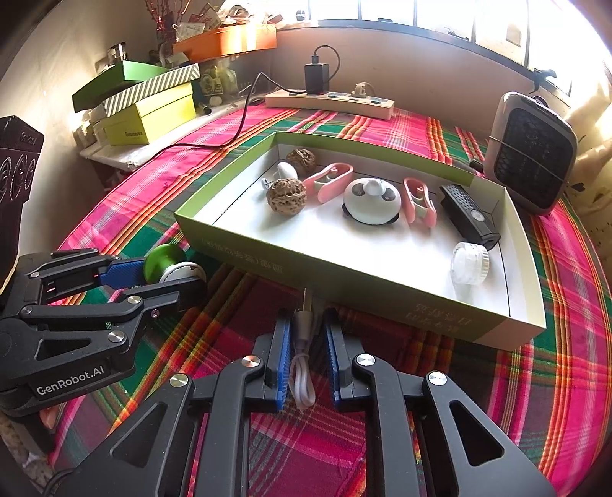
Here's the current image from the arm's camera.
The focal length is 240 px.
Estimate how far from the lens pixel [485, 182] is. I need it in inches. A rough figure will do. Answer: 6 inches.
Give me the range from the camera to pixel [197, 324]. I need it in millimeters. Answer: 129 millimeters.
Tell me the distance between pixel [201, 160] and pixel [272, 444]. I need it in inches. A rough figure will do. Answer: 12 inches.
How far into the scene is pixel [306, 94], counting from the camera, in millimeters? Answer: 384 millimeters.
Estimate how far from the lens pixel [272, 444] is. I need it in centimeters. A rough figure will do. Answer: 9 centimeters.
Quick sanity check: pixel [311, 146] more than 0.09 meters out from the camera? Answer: Yes.
